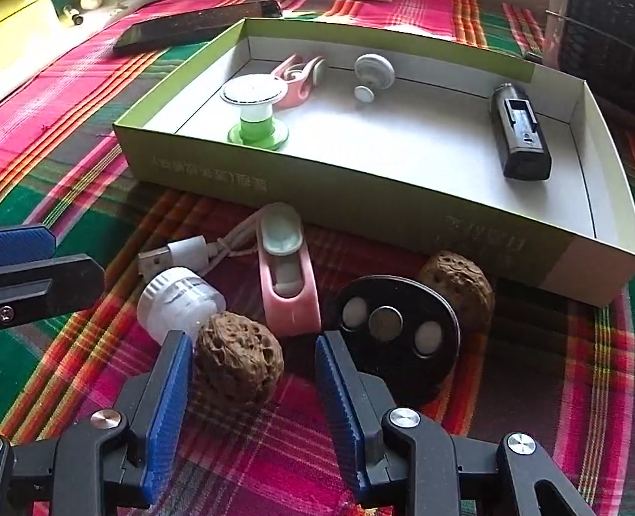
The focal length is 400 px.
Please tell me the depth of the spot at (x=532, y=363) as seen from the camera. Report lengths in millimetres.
134
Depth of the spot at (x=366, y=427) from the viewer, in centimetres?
7.8
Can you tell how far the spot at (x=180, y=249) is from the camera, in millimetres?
144
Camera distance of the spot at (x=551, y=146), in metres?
0.209
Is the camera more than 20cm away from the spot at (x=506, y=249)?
no
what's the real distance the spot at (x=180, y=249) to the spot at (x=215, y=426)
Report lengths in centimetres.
6.6
